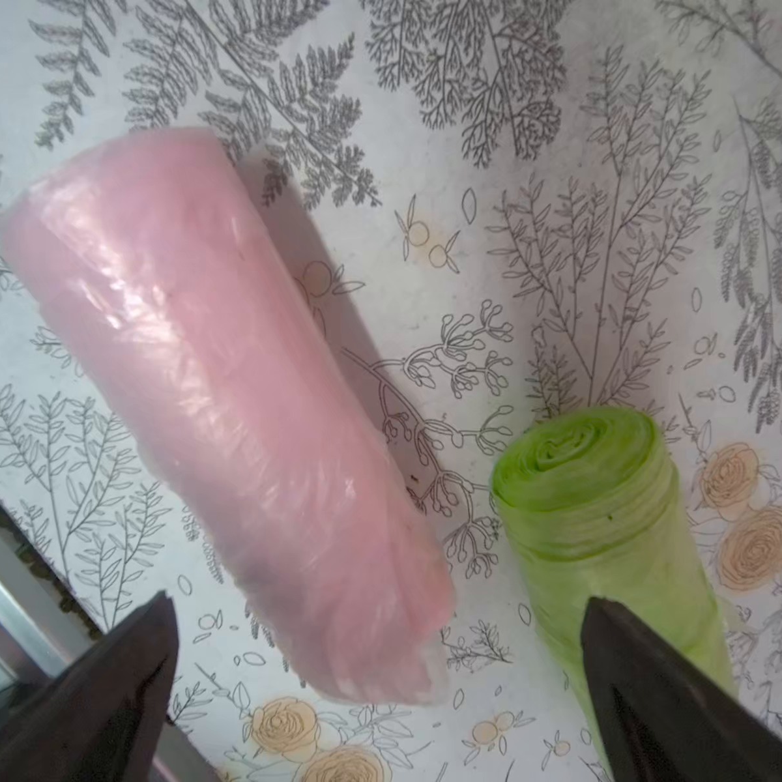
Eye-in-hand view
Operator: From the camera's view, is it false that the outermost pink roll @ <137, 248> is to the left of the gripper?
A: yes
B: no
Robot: B
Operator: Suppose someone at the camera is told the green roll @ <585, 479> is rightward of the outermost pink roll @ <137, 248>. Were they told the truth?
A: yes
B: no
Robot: A
